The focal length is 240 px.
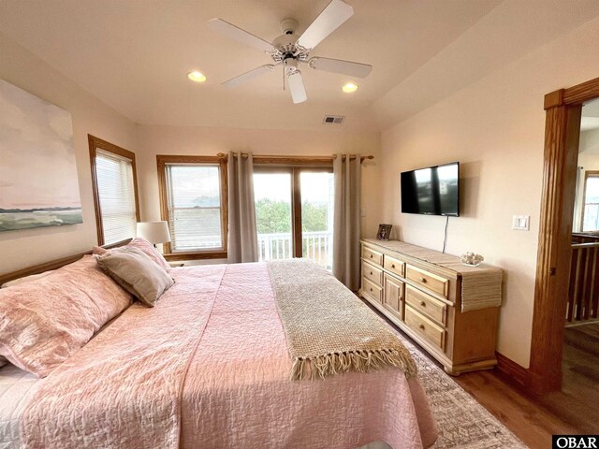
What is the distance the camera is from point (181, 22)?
179 centimetres

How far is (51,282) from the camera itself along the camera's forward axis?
1.31 meters

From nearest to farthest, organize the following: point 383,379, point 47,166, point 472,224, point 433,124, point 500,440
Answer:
1. point 383,379
2. point 500,440
3. point 47,166
4. point 472,224
5. point 433,124

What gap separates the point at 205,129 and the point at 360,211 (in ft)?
8.55

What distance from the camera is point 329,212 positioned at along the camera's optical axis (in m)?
4.00

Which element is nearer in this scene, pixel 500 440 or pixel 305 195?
pixel 500 440

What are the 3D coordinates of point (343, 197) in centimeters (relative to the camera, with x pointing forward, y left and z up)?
(376, -69, 41)

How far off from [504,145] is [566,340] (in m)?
2.18

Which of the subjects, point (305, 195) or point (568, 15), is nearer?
point (568, 15)

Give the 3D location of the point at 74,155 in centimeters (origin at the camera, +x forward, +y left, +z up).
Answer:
(205, 190, 58)

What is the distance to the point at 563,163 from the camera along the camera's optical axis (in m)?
1.67

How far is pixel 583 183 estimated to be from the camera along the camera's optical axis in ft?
14.1

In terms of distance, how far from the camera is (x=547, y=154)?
1716 millimetres

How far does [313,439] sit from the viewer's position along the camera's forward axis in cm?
106

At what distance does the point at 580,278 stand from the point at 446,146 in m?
2.22

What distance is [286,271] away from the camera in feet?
7.64

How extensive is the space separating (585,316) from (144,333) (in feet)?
14.8

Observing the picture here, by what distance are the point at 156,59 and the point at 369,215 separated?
3295 millimetres

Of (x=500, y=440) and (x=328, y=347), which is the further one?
(x=500, y=440)

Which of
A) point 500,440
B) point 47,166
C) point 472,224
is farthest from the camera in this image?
point 472,224

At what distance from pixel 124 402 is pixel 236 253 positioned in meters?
2.67

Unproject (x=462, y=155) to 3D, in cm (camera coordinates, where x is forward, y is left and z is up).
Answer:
(245, -165, 69)

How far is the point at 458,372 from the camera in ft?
6.75
